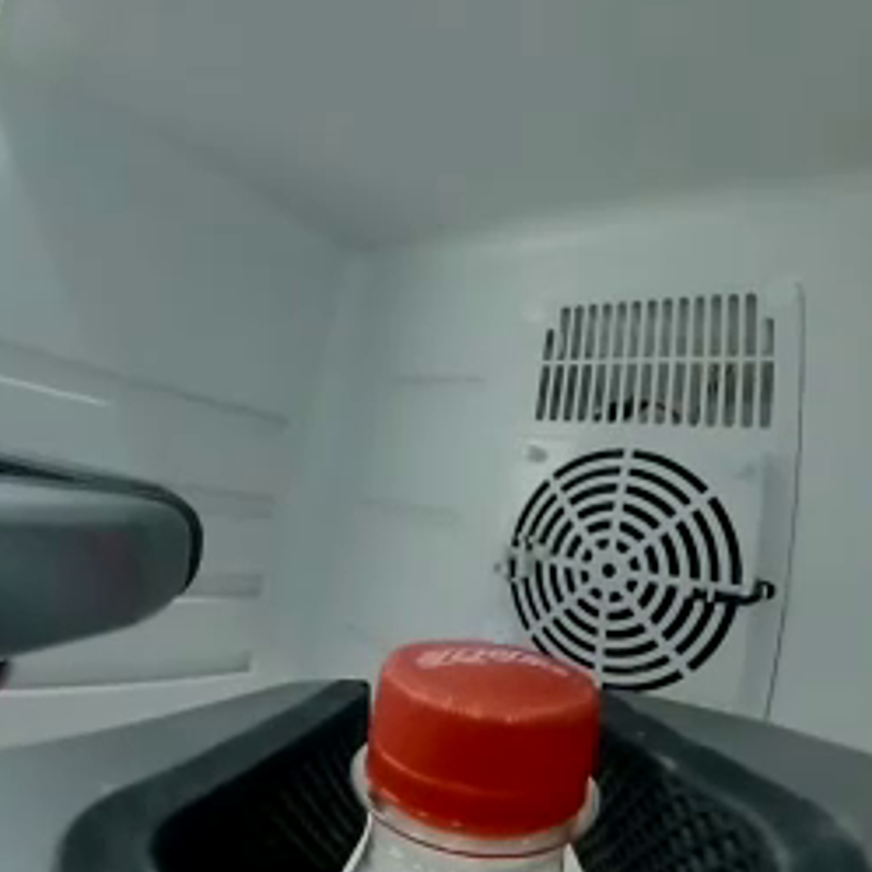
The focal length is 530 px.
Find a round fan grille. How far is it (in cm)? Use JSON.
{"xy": [632, 565], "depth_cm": 18.4}
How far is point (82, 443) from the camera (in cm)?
19.0
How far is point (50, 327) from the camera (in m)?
0.177
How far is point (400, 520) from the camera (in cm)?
24.7
